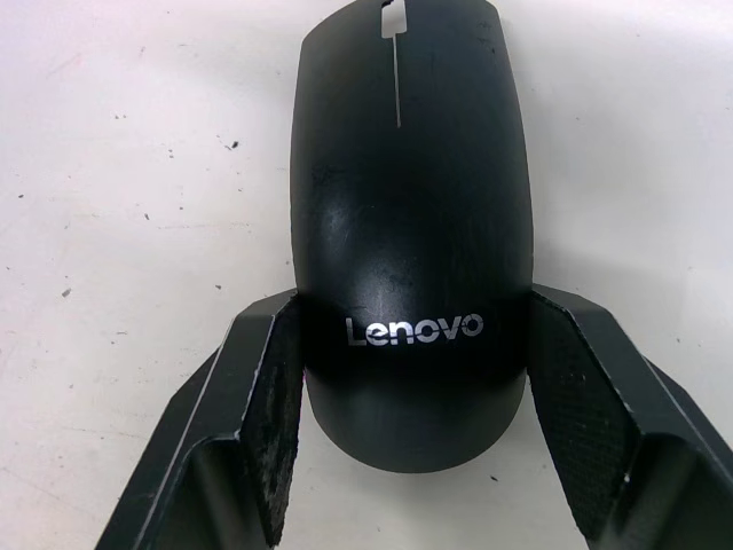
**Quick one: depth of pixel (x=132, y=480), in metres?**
0.054 m

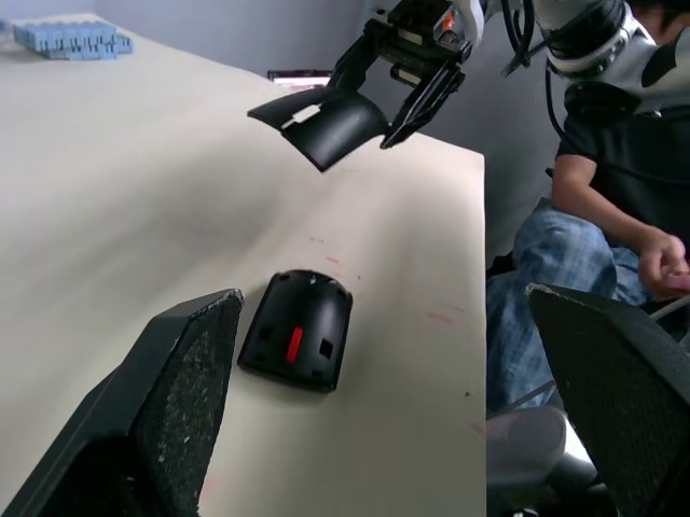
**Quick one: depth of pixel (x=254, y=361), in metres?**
0.240 m

